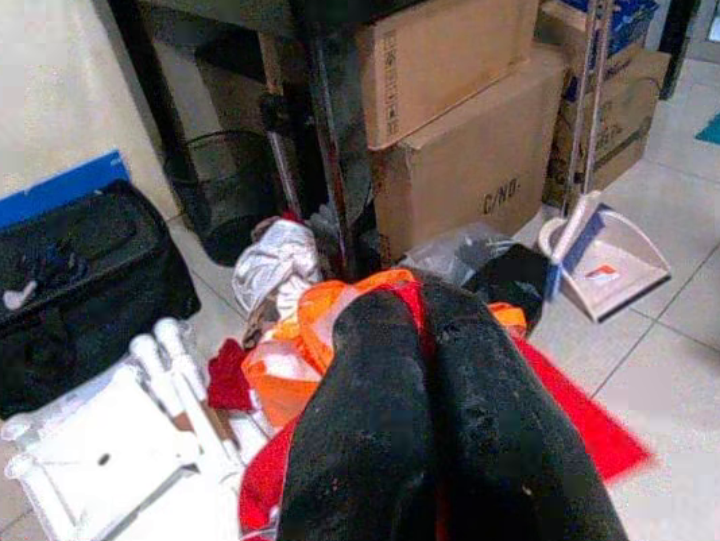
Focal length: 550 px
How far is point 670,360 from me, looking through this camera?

95.2 centimetres

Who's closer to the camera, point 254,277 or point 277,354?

Point 277,354

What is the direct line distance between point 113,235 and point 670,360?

108.4 centimetres

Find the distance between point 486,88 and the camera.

99.6 centimetres

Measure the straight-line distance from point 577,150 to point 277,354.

72.7 centimetres

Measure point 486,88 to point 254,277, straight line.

57.2 centimetres

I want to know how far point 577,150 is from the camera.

107.0 centimetres

